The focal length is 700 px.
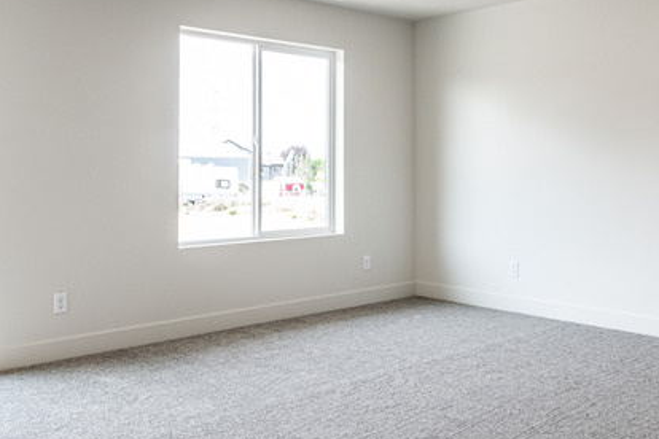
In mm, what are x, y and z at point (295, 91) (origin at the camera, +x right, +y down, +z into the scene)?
(-271, -1053, 5735)

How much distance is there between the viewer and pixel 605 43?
500cm

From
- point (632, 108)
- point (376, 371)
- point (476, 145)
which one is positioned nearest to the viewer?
point (376, 371)

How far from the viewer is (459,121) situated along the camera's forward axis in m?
6.03

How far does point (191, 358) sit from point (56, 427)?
3.95ft

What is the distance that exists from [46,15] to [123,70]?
21.8 inches

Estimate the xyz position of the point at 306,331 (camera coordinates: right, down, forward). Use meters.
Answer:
(-0.16, 0.80, 5.07)

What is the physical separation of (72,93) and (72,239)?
90 centimetres

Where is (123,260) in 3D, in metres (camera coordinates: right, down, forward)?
(-1.34, 0.26, 4.66)

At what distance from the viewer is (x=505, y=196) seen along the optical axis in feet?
18.7

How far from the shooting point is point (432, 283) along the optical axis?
6.36 m

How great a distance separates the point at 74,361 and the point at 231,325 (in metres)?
1.22

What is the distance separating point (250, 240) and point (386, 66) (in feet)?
6.70

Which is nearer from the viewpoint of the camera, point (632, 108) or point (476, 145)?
point (632, 108)

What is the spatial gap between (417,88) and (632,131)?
6.85ft

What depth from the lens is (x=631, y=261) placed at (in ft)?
16.2

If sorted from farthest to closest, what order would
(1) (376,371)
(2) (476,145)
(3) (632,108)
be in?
(2) (476,145) → (3) (632,108) → (1) (376,371)

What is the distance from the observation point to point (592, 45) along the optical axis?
5068mm

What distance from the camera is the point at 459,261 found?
6.10m

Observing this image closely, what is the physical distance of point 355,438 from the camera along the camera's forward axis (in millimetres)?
3054

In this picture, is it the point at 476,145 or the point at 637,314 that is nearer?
the point at 637,314

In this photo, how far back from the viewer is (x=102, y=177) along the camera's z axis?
4.53 metres

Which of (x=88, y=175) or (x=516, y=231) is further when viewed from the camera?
(x=516, y=231)
